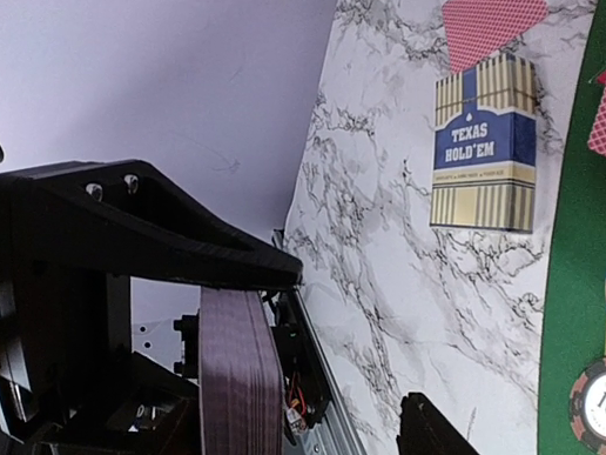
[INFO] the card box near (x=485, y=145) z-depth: 0.189 m
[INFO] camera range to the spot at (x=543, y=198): 0.174 m
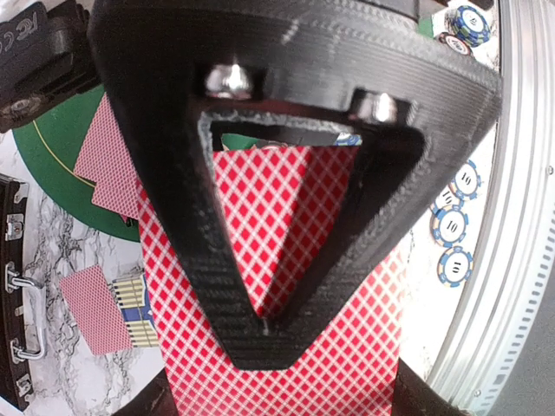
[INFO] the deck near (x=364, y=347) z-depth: 0.067 m
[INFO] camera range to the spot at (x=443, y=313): 0.243 m
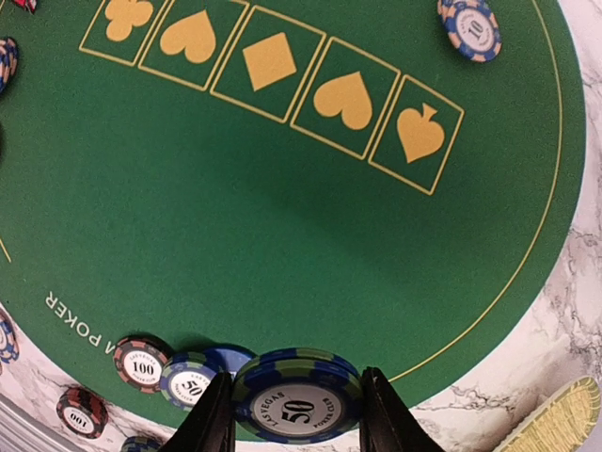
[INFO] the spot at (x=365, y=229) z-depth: 0.174 m
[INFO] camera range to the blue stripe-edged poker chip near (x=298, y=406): 0.082 m
